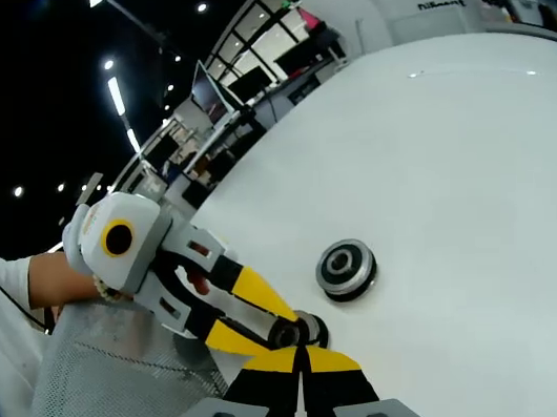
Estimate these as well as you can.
How far off is the small metal wheel near (305, 332) from whoever took this picture in millimeters? Format: JSON -> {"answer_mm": 122}
depth of the spot at (164, 147) relative to the spot at (370, 268), how much more
[millimeters] Format: JSON -> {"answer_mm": 2915}
Depth estimate for the spot at (431, 362), please. [millimeters] Format: JSON -> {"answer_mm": 74}
For the log: distance between the small metal wheel near (305, 332) and the spot at (164, 147) in millimeters? Format: JSON -> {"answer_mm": 3584}
